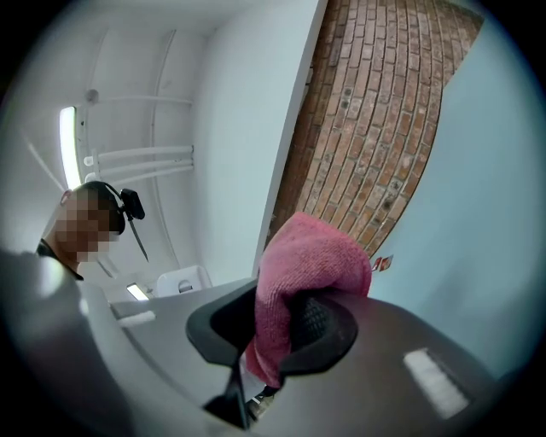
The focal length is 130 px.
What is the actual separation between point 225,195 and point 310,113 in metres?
0.891

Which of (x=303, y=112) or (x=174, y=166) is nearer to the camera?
(x=303, y=112)

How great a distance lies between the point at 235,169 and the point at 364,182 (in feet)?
2.755

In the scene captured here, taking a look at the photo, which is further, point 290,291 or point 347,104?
point 347,104

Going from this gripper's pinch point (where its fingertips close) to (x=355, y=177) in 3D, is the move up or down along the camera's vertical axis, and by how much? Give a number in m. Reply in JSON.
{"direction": "up", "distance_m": 0.227}

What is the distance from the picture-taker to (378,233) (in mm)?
530

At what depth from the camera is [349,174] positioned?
1.842ft

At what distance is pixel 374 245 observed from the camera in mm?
551

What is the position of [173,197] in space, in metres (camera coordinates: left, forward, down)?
(1.693, 1.779, -0.274)

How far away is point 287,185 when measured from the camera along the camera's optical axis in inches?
31.79

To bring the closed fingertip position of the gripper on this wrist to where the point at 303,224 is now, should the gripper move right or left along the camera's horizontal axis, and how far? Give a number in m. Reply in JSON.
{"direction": "right", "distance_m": 0.029}

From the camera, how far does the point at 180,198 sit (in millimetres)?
1877

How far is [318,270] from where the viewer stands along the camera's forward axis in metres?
0.075

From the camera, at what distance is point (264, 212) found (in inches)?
32.55

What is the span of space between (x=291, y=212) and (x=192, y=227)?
86.22 inches

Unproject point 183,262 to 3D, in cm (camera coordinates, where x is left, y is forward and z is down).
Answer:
(217.5, 253.6, 113.7)

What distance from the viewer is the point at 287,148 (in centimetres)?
67.8

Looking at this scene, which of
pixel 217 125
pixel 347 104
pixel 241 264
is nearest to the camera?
pixel 347 104

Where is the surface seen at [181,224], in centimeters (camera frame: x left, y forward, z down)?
(180.1, 210.7, 18.7)

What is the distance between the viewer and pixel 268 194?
2.488 ft

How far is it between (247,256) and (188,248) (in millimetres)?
2233

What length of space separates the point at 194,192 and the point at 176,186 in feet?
1.519

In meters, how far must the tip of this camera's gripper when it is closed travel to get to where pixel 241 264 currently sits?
1.242

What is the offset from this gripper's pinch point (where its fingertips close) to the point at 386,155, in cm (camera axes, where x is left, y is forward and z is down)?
(-48.9, 32.1, -30.8)

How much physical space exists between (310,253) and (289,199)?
75.7cm

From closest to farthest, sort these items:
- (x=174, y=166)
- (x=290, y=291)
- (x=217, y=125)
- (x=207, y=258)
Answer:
(x=290, y=291) < (x=217, y=125) < (x=174, y=166) < (x=207, y=258)

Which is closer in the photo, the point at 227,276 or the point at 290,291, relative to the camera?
the point at 290,291
